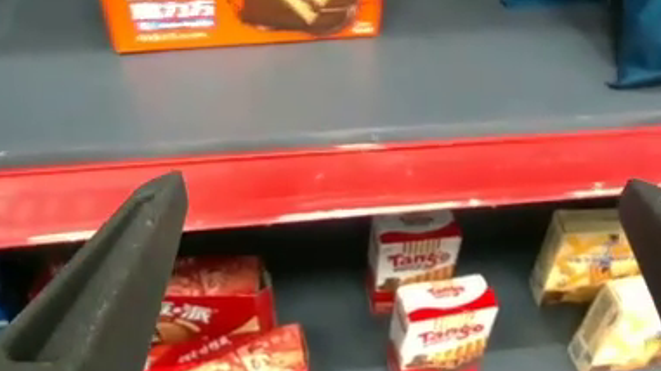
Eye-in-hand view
[INFO] the surface at x=122, y=167 distance from viewpoint: 28.0 cm.
[INFO] the surface at x=307, y=319 distance from viewpoint: 66.1 cm.
[INFO] the surface at x=205, y=368 distance from viewpoint: 50.7 cm.
